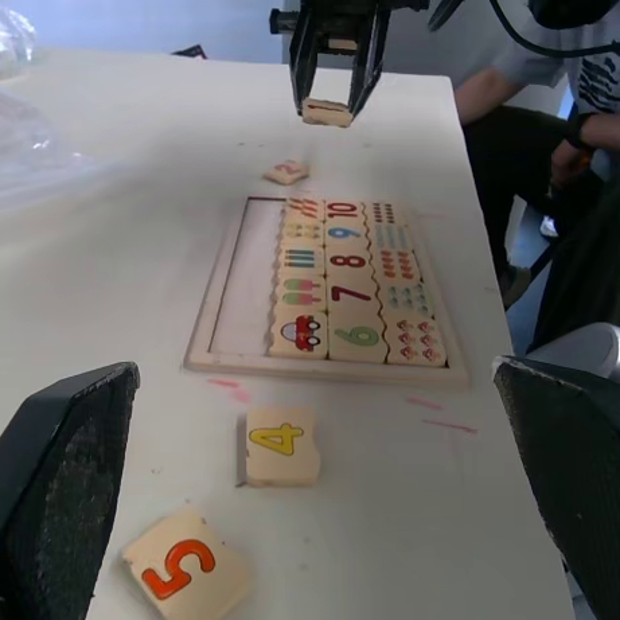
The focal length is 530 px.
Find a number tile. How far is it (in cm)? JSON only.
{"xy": [194, 577], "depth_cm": 16.4}
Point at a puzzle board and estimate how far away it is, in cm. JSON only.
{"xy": [323, 288], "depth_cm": 29.6}
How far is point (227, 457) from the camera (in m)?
0.207
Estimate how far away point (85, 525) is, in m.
0.075
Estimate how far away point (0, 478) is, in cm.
6.1
